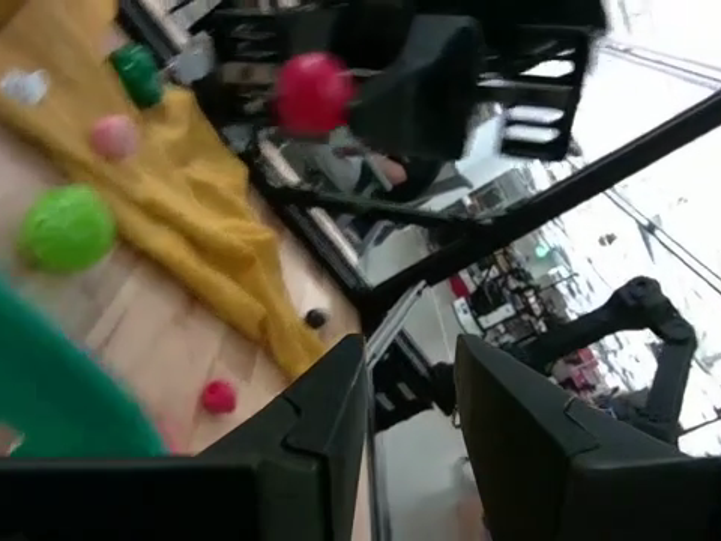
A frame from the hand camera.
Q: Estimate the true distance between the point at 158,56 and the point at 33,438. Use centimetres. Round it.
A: ~52 cm
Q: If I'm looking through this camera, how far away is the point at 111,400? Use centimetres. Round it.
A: ~17 cm
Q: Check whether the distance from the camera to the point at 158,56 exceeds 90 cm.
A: no
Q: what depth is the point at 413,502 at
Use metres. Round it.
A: ~2.76 m
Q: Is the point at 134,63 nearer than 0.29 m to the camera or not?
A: no
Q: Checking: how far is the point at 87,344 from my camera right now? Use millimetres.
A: ~293 mm
